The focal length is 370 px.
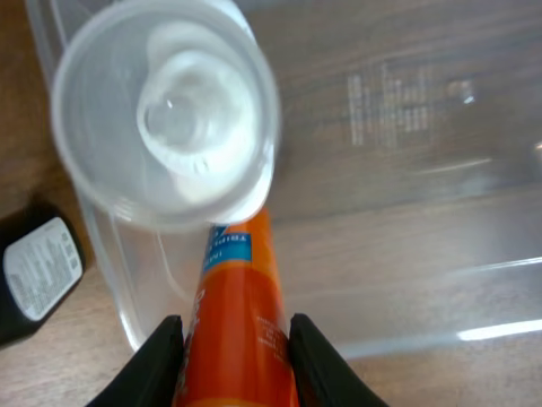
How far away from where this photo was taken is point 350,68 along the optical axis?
7.42 inches

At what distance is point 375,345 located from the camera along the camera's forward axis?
232 millimetres

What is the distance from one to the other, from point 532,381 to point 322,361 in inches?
9.87

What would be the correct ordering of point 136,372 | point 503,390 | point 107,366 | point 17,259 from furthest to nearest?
point 503,390 > point 107,366 > point 17,259 > point 136,372

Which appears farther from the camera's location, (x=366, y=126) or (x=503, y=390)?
(x=503, y=390)

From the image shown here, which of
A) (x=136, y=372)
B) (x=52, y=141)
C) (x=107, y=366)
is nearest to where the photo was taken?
(x=136, y=372)

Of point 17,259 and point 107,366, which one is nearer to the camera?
point 17,259

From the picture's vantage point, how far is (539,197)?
21.3cm

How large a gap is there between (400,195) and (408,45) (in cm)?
7.6

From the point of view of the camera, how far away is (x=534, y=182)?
21.1cm

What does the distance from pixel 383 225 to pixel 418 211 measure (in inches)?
0.80

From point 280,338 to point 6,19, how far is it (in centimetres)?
19.8

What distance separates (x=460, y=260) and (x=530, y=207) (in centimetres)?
4.7

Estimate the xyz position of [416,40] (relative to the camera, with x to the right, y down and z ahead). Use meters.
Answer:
(0.071, -0.081, 0.187)

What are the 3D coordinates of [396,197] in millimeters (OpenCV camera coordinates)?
(69, -3, 208)

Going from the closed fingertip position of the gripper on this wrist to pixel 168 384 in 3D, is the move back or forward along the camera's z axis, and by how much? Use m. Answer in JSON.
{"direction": "back", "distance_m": 0.023}

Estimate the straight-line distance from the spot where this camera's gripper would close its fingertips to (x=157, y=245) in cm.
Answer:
12.3

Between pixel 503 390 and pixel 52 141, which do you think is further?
pixel 503 390

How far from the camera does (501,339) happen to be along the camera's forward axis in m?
0.236

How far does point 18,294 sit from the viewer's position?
5.50 inches

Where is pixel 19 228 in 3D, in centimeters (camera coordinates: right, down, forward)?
(-11.7, 1.2, 16.0)

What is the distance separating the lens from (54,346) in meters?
0.217

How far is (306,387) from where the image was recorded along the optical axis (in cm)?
7.2

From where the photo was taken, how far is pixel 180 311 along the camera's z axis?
0.216 metres

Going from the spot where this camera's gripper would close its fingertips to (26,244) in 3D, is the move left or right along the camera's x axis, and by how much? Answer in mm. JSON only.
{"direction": "left", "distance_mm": 99}

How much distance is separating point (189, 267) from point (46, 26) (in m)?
0.144

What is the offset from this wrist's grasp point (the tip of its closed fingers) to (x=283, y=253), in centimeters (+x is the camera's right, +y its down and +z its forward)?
(1.6, -0.5, 11.7)
